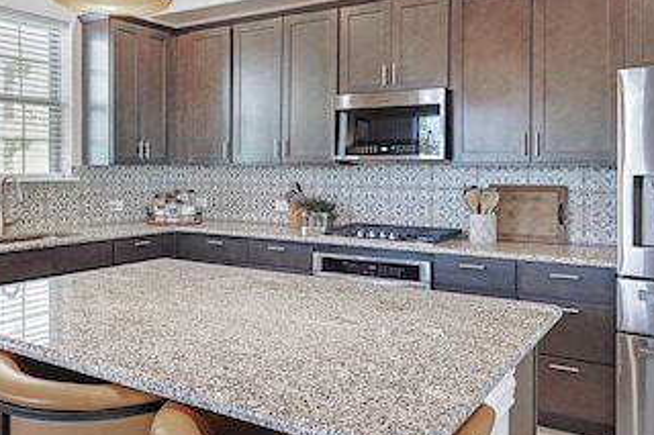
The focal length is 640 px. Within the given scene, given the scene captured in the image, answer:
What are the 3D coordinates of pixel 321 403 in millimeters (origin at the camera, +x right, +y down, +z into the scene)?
(-14, 357, 1261)

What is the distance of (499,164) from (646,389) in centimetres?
148

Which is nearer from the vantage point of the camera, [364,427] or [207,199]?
[364,427]

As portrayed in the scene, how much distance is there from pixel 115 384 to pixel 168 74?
4035mm

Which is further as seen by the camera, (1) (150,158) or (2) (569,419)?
(1) (150,158)

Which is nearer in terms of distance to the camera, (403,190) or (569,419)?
(569,419)

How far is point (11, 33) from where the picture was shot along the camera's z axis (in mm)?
4268

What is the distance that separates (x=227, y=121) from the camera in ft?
16.1

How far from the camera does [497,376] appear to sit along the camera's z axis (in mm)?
1473

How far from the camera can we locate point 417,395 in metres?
1.32

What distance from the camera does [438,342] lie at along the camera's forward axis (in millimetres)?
1722

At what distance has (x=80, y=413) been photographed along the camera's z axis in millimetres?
1410

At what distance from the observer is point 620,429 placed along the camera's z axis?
122 inches

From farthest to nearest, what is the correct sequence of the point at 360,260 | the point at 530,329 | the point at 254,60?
1. the point at 254,60
2. the point at 360,260
3. the point at 530,329

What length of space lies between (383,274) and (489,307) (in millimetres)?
1771

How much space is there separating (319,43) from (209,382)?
347 cm

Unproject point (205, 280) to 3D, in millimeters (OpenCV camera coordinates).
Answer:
(-486, 247, 2508)

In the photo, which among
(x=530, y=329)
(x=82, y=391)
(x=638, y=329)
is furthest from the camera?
(x=638, y=329)

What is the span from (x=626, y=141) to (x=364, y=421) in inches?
92.6

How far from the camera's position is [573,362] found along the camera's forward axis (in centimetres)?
343

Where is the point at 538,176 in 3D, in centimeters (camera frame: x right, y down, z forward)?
(131, -26, 411)

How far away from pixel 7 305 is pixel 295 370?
1.13 metres

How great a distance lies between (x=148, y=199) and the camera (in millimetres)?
5402
